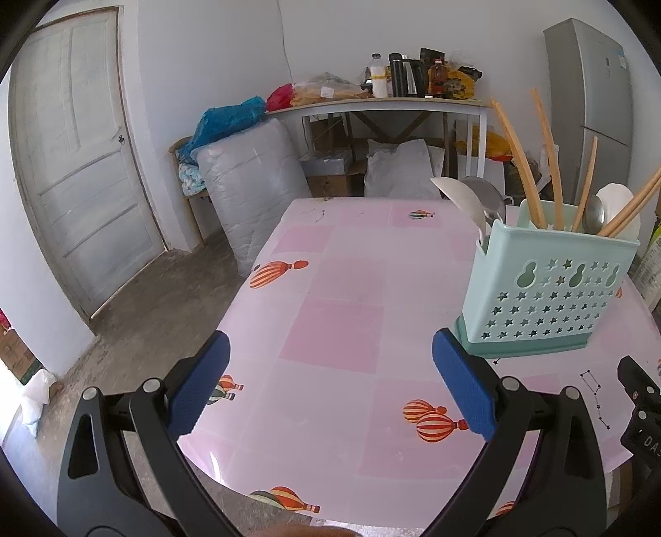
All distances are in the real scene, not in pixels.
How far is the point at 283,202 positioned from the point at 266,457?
3.305ft

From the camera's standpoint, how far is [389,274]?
333mm

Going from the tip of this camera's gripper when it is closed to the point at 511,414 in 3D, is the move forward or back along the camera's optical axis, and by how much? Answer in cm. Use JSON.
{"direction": "back", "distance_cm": 8.1}

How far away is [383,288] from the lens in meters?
0.312

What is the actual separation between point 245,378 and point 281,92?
127.9 centimetres

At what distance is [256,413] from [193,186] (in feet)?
4.238

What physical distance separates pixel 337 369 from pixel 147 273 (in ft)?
5.379

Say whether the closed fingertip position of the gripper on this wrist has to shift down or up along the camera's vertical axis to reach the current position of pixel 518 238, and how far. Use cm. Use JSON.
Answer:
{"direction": "up", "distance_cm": 5.2}

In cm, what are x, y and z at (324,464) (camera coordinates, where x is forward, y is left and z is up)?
(14.9, 0.6, -15.4)

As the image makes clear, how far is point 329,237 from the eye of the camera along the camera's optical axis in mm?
432

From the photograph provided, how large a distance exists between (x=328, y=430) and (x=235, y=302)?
210 mm

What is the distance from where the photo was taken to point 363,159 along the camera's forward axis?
1.527m

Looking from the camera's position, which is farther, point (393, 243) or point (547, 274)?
point (393, 243)

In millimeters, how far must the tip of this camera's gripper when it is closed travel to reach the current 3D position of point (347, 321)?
148

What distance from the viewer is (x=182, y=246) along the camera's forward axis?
4.838 feet

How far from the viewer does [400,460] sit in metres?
0.145

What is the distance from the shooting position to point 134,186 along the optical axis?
1.201m

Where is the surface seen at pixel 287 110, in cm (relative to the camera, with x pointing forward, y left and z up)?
(102.0, 20.8, 71.5)

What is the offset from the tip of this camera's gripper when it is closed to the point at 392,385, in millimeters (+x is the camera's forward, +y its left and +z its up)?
(73, -54, -74)

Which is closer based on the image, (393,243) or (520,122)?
(393,243)

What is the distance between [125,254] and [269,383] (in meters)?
1.626

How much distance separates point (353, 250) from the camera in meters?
0.389

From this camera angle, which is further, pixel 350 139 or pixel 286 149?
pixel 350 139

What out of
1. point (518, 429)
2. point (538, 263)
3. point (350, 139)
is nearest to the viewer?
point (518, 429)

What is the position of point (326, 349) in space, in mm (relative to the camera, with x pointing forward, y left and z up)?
(245, 5, -87)

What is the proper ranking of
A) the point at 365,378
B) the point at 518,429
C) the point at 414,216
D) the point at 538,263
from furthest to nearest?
the point at 414,216, the point at 365,378, the point at 538,263, the point at 518,429

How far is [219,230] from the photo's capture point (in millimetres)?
1621
